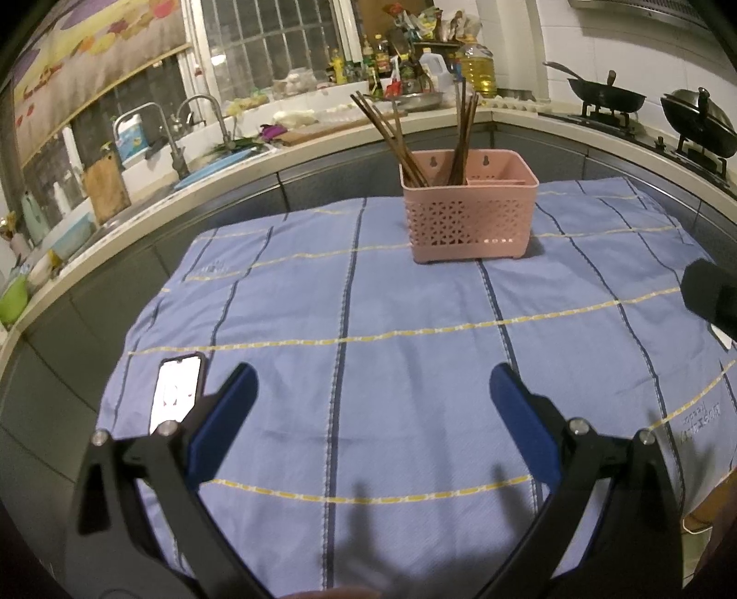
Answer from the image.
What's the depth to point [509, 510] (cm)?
14.7 centimetres

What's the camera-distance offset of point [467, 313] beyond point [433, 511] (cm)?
13.2 centimetres

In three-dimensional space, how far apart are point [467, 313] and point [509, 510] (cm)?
20.1 centimetres

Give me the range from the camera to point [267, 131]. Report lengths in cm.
84.6 centimetres

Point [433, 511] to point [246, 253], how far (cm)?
44.7 centimetres

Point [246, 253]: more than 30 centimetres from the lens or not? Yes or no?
yes

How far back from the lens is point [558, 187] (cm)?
49.0 centimetres

